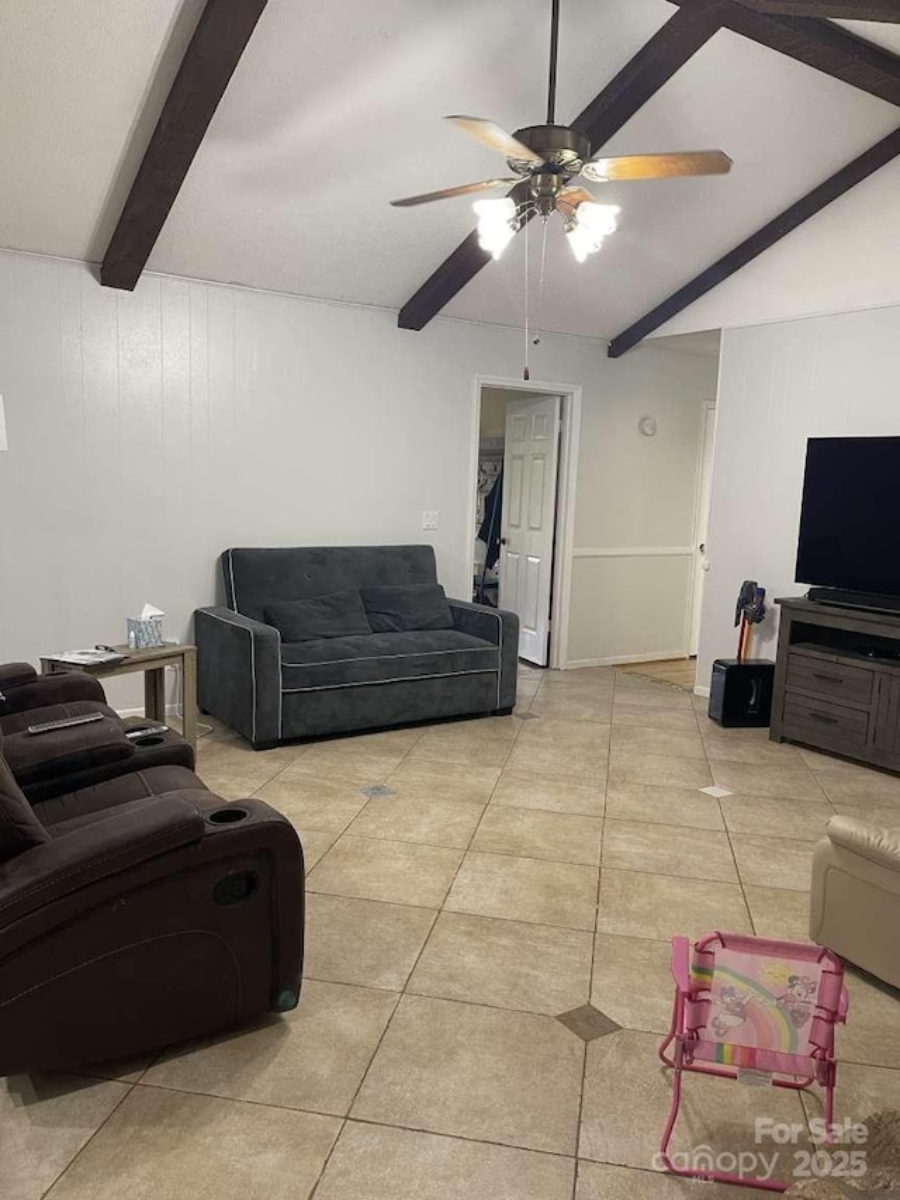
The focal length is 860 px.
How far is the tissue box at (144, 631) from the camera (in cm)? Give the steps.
Edge pixels: (126, 633), (163, 633)
True span ≈ 17.8 cm
Apparent span = 163 - 126 = 37 px
Depth = focal length × true span / apparent span = 860 × 17.8 / 37 = 413.7 cm
